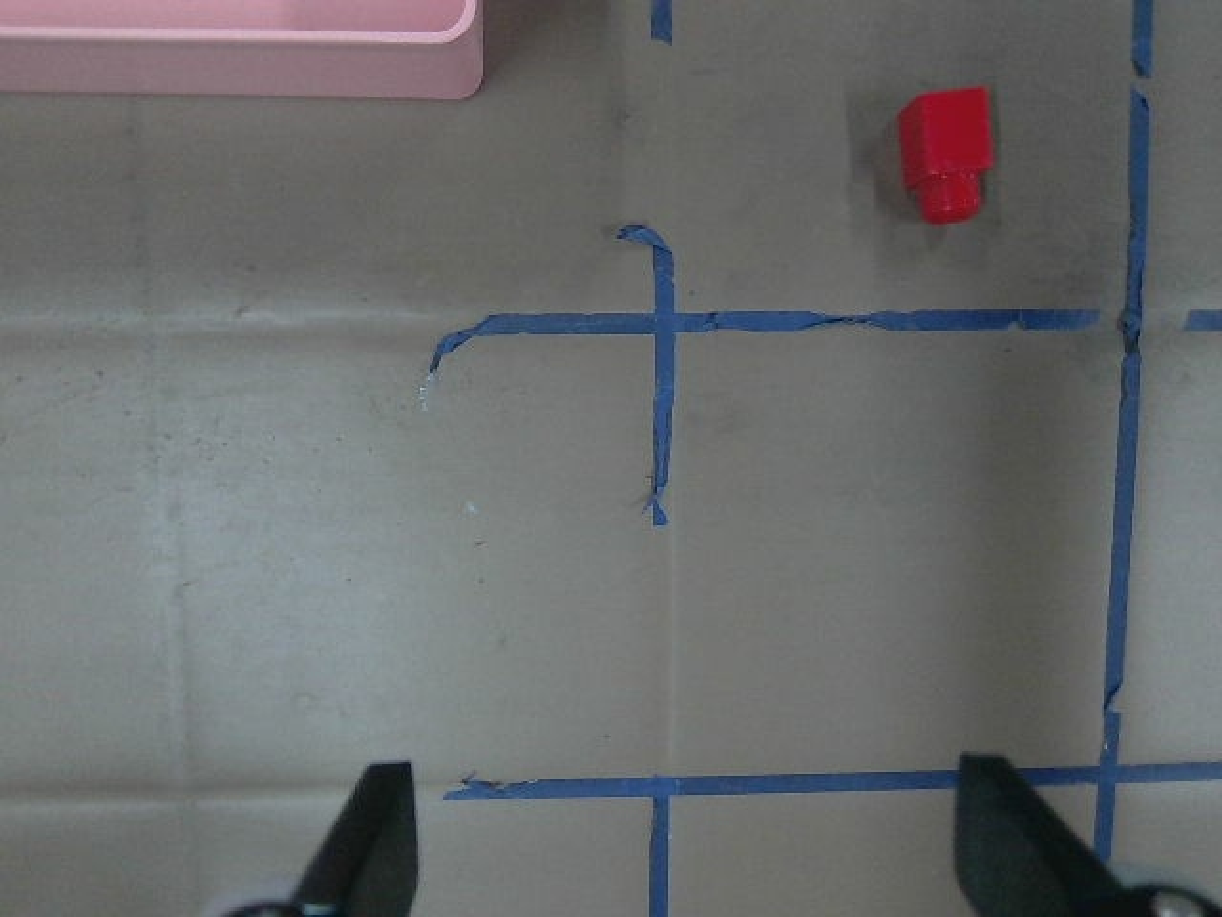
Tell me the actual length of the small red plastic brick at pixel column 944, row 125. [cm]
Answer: I'd guess 5.8 cm.
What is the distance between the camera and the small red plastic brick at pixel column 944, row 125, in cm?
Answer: About 40.5 cm.
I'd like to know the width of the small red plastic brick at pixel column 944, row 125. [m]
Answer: Something like 0.040 m.
